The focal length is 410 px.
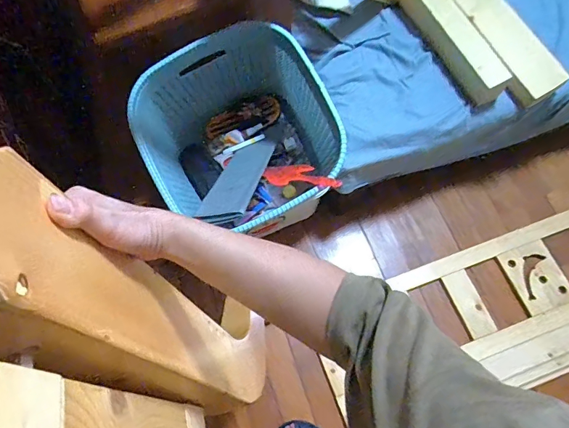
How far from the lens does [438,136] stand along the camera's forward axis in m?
1.150

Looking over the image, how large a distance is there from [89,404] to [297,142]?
3.098 ft

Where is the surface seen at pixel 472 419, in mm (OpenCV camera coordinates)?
(98, 107, 216)

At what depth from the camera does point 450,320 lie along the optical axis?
124.2 cm

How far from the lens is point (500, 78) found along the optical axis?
1018mm

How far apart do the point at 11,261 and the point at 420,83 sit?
3.712ft

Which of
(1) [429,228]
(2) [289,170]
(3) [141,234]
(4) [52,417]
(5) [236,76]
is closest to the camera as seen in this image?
(4) [52,417]

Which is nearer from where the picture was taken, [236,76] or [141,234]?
[141,234]

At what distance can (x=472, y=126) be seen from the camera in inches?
44.91

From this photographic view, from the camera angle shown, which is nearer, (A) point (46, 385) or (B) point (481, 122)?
(A) point (46, 385)

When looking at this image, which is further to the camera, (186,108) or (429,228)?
(429,228)

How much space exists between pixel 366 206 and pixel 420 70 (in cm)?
41.7

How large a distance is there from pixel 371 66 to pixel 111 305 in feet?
3.644

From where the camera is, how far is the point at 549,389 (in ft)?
4.065

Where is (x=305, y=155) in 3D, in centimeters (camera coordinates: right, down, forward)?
(6.0, -16.5, 116.9)

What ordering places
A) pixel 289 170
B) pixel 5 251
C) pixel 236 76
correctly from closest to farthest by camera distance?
pixel 5 251 < pixel 289 170 < pixel 236 76

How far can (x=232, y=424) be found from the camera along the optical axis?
113.3cm

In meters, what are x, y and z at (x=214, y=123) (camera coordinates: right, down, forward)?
(-0.191, -0.247, 1.114)

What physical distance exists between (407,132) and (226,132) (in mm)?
509

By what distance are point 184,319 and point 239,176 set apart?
60.9 cm

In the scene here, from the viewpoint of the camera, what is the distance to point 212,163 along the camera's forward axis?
1.110 meters

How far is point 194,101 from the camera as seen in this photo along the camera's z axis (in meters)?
1.056

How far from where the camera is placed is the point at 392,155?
1181 millimetres
